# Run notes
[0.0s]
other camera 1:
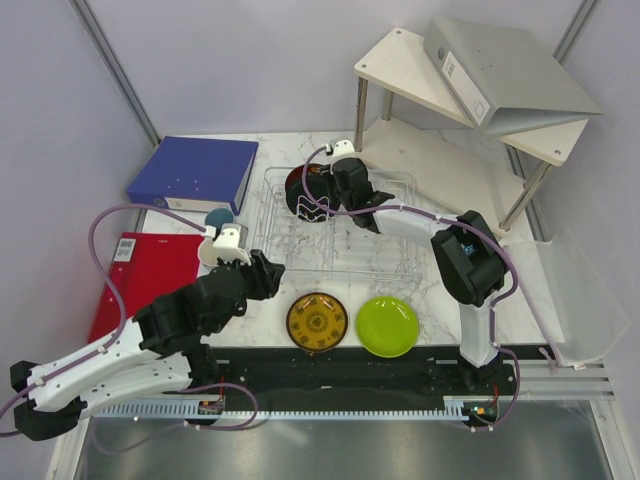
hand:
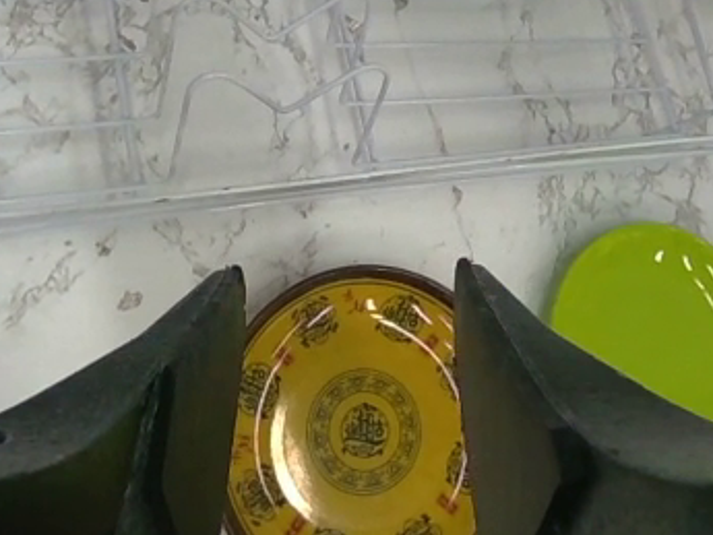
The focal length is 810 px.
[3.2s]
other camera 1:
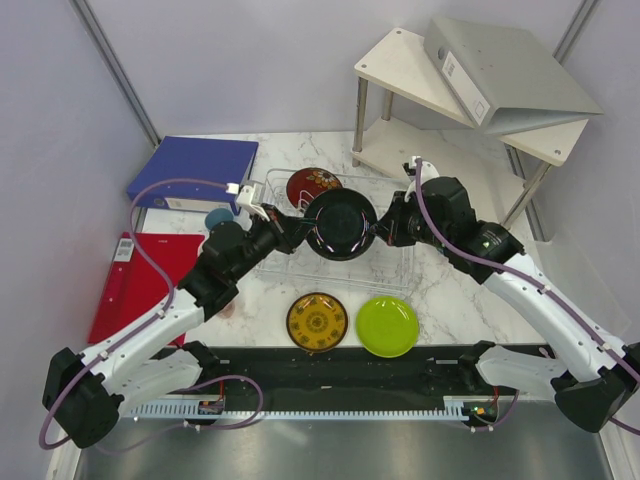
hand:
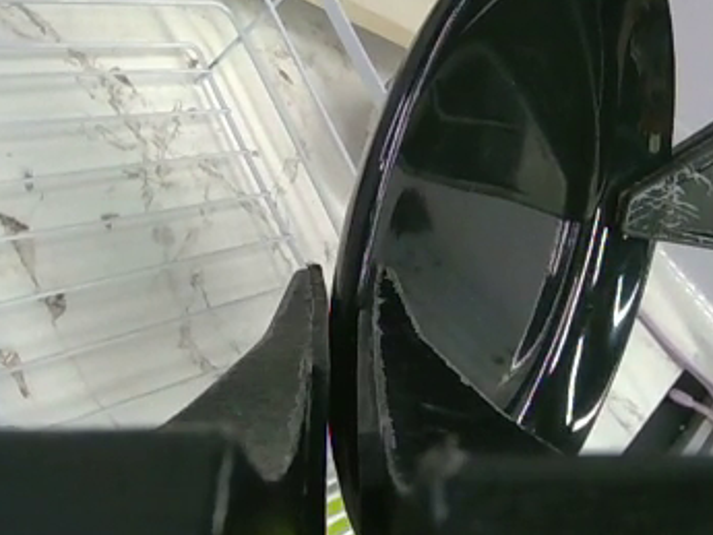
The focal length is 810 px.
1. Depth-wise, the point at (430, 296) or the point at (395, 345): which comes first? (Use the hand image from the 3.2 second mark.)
That would be the point at (395, 345).
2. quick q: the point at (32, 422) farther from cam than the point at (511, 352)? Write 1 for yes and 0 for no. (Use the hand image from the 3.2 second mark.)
1
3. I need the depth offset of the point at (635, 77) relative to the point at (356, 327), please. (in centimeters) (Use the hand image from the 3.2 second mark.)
Close to 10 centimetres.
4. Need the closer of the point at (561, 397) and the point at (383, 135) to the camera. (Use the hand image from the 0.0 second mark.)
The point at (561, 397), I think.
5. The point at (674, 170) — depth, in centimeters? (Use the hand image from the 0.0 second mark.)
It's roughly 48 centimetres from the lens.
